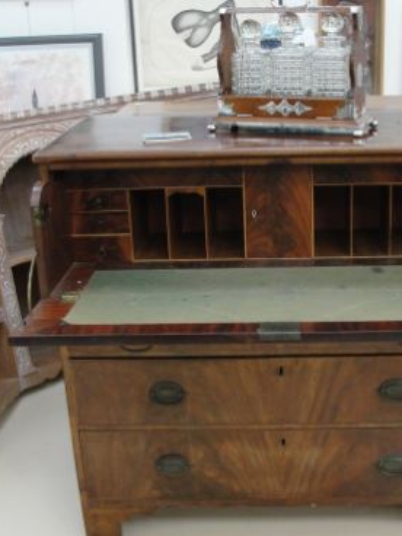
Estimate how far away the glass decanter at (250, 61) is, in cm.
225.0
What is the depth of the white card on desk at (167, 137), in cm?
219.9
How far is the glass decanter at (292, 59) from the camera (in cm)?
221.3
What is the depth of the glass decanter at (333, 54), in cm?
218.6
